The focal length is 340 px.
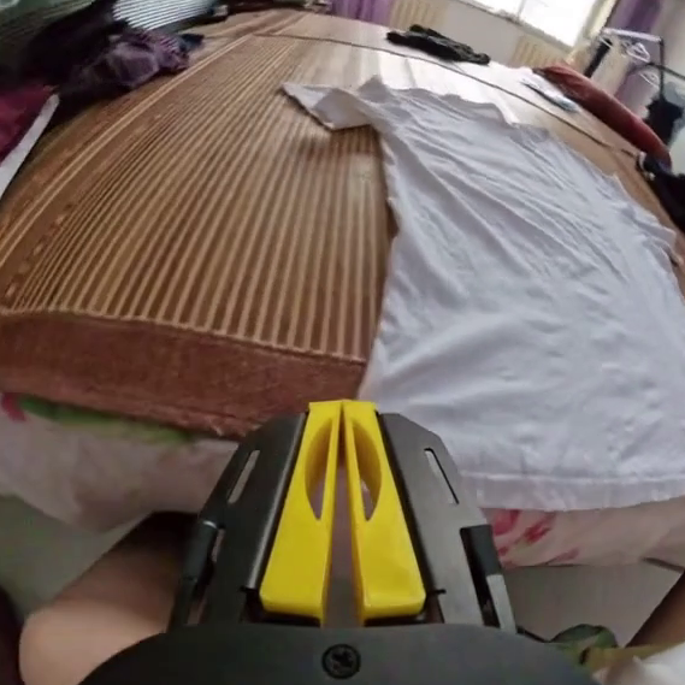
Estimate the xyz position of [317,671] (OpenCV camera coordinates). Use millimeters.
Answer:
(-4, 51, 36)

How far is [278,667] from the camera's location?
0.04 meters

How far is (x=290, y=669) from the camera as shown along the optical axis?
0.04 m

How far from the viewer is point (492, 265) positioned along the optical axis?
234 millimetres

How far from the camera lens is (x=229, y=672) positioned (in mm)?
35

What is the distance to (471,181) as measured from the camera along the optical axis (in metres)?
0.29

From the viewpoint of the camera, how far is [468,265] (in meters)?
0.22

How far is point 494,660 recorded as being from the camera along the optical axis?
36mm

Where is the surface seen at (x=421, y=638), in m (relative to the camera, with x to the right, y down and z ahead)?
(0.014, 0.048, 0.041)

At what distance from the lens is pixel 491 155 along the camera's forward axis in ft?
1.24

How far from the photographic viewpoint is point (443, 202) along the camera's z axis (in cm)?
24.9
